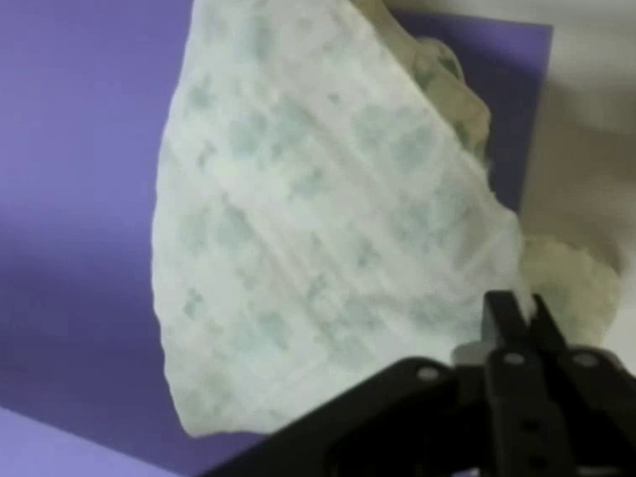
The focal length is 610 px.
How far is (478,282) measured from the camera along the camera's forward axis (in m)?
0.171

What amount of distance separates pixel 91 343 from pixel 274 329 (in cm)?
11.2

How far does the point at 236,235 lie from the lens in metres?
0.209

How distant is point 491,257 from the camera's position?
168 millimetres

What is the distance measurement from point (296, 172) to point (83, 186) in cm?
10.6

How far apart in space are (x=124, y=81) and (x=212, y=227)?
0.068 m

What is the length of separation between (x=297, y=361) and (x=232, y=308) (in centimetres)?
2.9

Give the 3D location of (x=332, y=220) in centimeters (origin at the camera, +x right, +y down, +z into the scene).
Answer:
(0.5, -0.5, 19.2)

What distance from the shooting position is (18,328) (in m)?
0.289

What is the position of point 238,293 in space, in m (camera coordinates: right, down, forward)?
(-0.027, 0.019, 0.214)

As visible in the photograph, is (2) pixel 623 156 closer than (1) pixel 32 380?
Yes

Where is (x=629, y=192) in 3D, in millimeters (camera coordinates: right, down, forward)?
(115, -18, 216)

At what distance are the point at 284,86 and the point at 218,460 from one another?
7.49 inches

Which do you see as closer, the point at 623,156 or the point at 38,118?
the point at 623,156

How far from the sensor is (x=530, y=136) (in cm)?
21.6

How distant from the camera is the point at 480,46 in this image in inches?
8.22

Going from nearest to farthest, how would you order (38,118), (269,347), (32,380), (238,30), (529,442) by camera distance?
(529,442)
(238,30)
(269,347)
(38,118)
(32,380)

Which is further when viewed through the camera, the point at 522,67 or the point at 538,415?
the point at 522,67

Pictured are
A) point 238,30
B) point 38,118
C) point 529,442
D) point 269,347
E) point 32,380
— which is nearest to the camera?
point 529,442

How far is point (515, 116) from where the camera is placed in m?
0.214

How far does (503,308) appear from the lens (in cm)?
15.0

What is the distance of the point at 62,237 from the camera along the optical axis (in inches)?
10.52

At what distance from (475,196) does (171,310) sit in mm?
121
